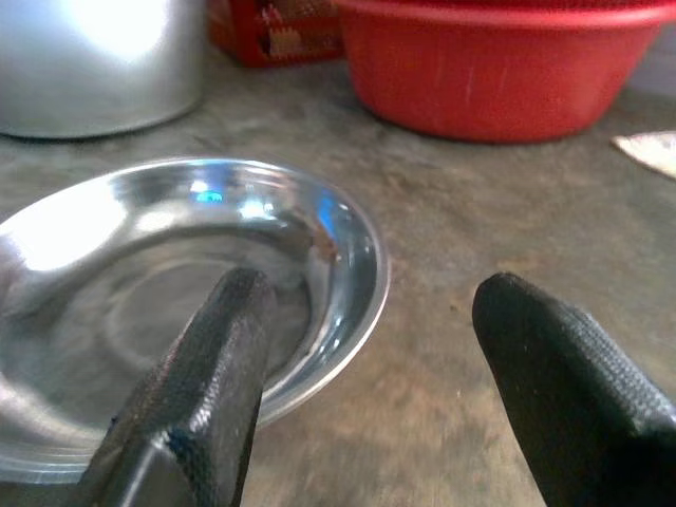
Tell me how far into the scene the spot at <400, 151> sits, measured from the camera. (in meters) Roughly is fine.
0.32 m
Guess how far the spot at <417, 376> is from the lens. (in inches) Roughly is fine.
6 in
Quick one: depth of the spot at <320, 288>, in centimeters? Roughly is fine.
19 cm
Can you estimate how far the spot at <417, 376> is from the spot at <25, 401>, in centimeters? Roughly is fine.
14 cm
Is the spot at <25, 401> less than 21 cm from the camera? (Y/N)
Y
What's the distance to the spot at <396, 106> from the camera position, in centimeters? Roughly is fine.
33 cm
